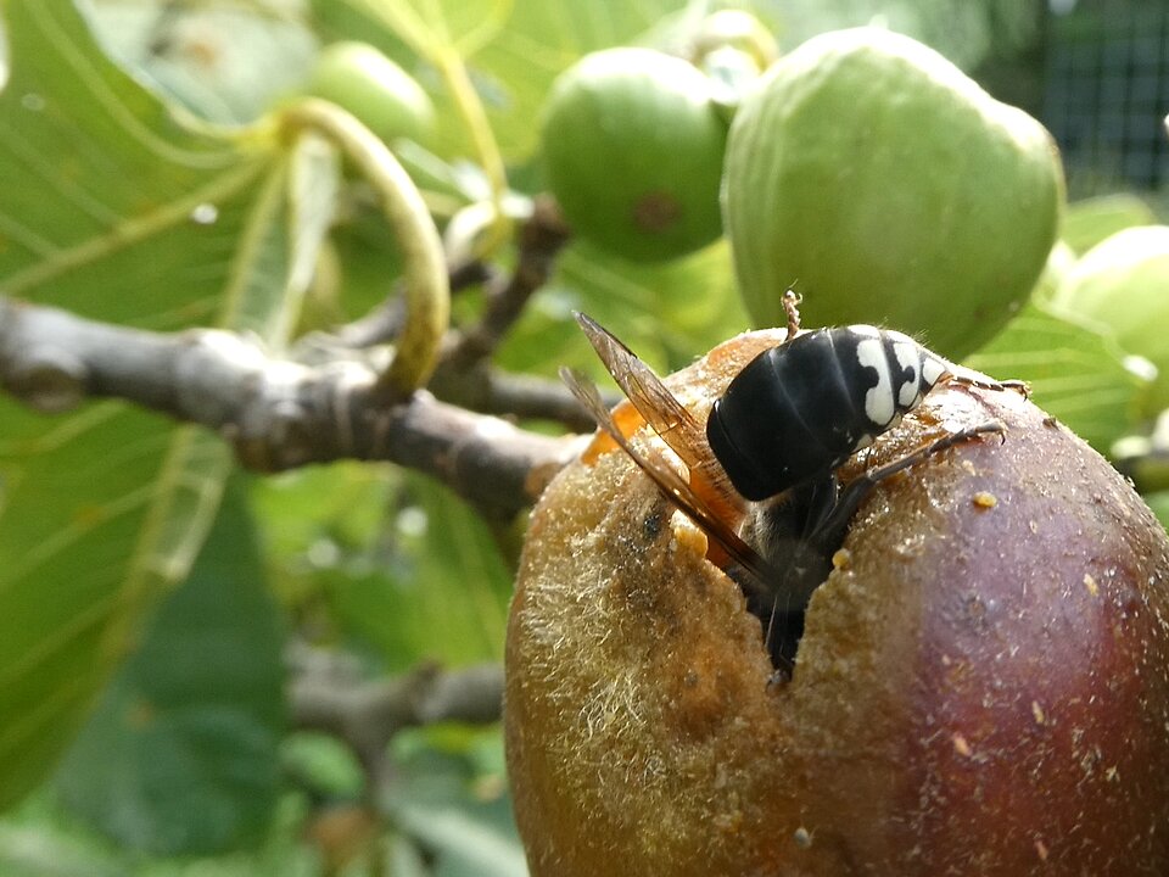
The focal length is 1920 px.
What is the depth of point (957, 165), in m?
0.18
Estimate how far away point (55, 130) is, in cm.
26.8
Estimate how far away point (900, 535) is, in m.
0.13
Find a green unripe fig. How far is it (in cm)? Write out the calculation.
Location: (889, 190)
Edge pixels: (733, 126), (1041, 260)
Apparent size = sqrt((1041 - 733)^2 + (260 - 126)^2) = 336 px
True size ≈ 3.2 cm
Distance from the camera = focal length * true size / apparent size = 1920 * 3.2 / 336 = 18.3 cm
